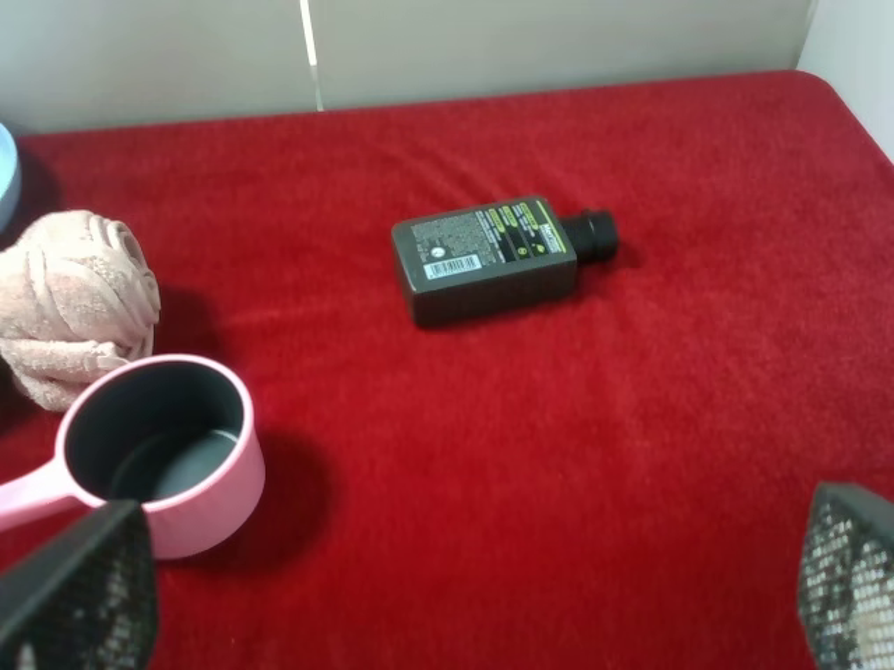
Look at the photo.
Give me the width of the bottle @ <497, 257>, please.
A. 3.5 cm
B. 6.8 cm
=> B
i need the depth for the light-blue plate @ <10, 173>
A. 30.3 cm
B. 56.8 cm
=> B
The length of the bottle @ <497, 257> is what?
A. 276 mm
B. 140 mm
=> B
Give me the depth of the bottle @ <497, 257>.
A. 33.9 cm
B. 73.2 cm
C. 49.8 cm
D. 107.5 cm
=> C
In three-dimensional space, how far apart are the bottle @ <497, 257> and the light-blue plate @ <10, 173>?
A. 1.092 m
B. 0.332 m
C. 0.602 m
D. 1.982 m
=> B
